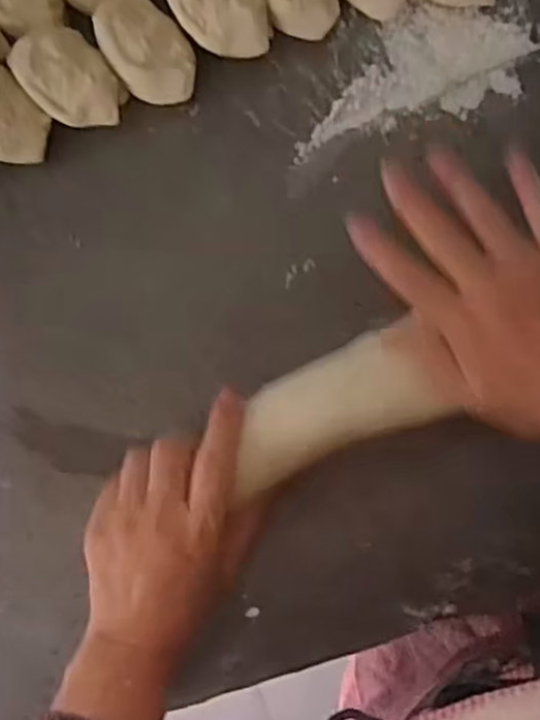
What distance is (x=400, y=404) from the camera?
437 mm

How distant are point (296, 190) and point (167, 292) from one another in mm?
112

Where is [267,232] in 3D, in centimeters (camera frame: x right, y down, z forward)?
(-0.1, -8.6, 50.4)

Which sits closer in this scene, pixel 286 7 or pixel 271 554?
pixel 286 7

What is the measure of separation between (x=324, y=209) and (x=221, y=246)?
7.4cm

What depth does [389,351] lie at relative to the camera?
0.441m

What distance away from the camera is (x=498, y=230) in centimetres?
42.2

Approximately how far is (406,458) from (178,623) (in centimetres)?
17.3

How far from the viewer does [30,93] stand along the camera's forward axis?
483mm

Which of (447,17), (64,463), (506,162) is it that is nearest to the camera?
(506,162)

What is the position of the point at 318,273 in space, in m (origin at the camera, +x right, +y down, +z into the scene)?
(0.033, -0.059, 0.509)

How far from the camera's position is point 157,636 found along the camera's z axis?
45.0cm

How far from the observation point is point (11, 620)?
55.2 centimetres

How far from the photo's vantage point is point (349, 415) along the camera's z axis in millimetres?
443

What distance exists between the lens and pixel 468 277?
0.428m

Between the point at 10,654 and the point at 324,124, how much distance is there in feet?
1.422

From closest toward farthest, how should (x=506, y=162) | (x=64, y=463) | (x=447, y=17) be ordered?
1. (x=506, y=162)
2. (x=447, y=17)
3. (x=64, y=463)

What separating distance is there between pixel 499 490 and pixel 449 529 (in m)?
0.042

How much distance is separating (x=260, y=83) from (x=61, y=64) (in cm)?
12.7

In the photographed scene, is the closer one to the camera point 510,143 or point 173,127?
point 510,143

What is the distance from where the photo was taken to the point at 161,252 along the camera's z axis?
1.703 feet

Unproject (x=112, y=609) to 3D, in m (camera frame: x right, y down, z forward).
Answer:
(-0.093, 0.147, 0.454)

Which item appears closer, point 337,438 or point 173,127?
point 337,438
